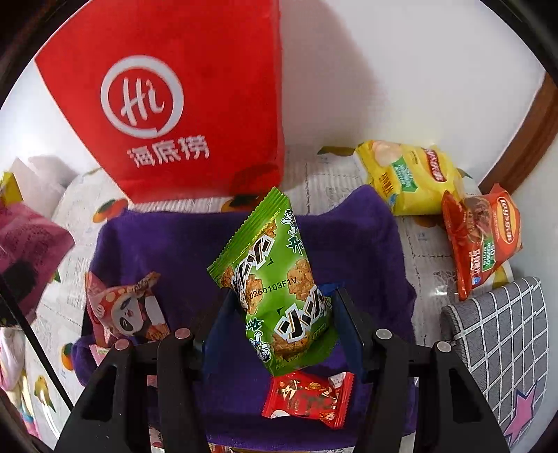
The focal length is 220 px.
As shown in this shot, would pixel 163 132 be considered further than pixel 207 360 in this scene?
Yes

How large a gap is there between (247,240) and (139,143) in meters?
0.160

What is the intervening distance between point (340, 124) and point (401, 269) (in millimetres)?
218

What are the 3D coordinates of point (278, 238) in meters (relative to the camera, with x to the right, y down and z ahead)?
(-0.002, 0.000, 0.096)

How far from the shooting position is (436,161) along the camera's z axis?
0.225 meters

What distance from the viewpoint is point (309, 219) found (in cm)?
19.9

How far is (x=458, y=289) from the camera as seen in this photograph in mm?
185

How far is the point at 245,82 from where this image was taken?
12.1 centimetres

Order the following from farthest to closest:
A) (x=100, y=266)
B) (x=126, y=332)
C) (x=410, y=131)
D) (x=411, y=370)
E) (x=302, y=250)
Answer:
(x=410, y=131) → (x=100, y=266) → (x=126, y=332) → (x=302, y=250) → (x=411, y=370)

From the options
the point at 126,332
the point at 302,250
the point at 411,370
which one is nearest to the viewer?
the point at 411,370

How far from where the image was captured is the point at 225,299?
0.101m

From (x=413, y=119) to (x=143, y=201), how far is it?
41.1 cm

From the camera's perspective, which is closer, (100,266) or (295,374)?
(295,374)

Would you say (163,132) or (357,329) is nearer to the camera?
(357,329)

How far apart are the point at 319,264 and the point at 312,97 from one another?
0.213m

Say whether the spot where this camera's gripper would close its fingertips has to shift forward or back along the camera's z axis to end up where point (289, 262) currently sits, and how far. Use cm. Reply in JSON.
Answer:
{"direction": "back", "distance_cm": 3.7}

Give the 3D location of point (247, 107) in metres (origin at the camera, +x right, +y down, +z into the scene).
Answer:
(-0.028, -0.100, 0.141)

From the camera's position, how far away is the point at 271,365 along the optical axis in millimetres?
80

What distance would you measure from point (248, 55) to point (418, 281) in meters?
0.259

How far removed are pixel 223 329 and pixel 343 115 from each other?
0.295m

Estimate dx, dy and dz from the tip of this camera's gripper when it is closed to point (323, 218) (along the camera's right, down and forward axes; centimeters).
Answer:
(3.7, -5.5, 7.0)

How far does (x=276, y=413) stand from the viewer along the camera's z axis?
0.433ft

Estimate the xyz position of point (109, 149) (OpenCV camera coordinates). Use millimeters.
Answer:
(-185, -93, 158)

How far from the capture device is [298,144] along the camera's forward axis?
304mm

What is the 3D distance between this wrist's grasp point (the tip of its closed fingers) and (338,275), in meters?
0.085

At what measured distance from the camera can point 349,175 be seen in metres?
0.277

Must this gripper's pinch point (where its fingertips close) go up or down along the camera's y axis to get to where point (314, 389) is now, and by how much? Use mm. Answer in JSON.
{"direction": "down", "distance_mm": 81}
